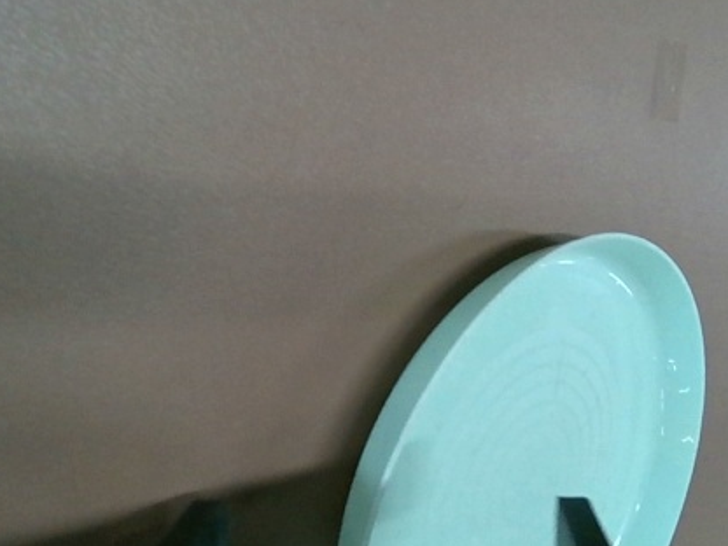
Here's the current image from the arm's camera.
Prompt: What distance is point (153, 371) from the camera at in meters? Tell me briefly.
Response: The camera is separated from point (153, 371) by 0.14 m.

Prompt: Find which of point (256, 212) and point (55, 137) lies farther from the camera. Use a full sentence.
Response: Of the pair point (256, 212) and point (55, 137), the one farther out is point (256, 212).

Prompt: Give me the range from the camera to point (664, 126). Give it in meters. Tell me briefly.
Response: Along the camera's viewing axis, point (664, 126) is 0.25 m out.

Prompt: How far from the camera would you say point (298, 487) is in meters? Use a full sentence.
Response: The distance between the camera and point (298, 487) comes out to 0.17 m.

